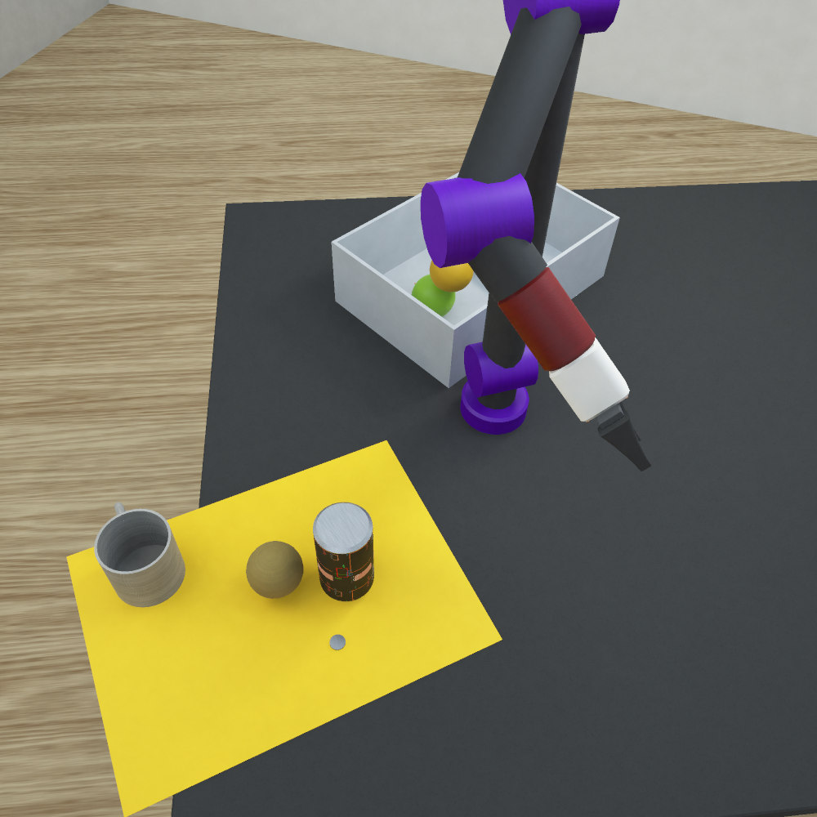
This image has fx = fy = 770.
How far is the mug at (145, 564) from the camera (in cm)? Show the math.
Actual span ≈ 12.1 cm
Opposite edges: (115, 511), (166, 600)
Span in the image = √((166 - 115)² + (600 - 511)²) = 103 px
Depth = focal length · actual span / span in the image = 770 · 12.1 / 103 = 90.5 cm
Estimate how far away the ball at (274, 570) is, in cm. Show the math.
Actual span ≈ 6.5 cm
Opposite edges: (274, 541), (274, 598)
Span in the image = 598 - 541 = 57 px
Depth = focal length · actual span / span in the image = 770 · 6.5 / 57 = 87.8 cm
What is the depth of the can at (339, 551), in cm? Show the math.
Actual span ≈ 6.2 cm
Opposite edges: (316, 552), (372, 551)
Span in the image = √((372 - 316)² + (552 - 551)²) = 56 px
Depth = focal length · actual span / span in the image = 770 · 6.2 / 56 = 85.2 cm
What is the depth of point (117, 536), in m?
0.909
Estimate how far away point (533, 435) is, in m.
1.087
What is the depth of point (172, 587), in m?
0.908
